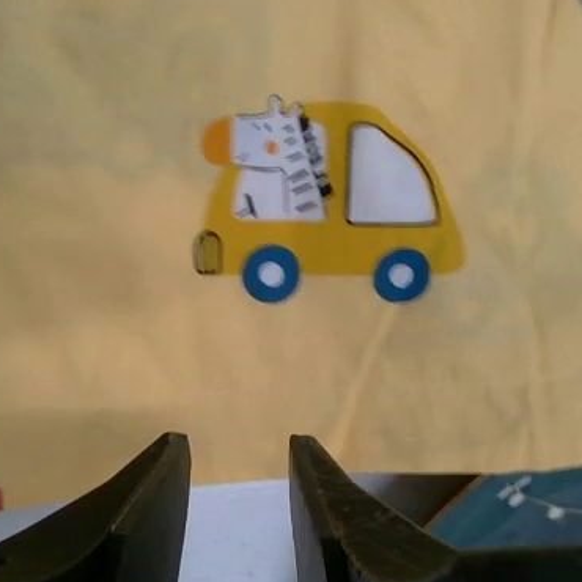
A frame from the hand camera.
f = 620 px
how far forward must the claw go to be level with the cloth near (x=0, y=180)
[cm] 6.2 centimetres
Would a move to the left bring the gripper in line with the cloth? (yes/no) Yes
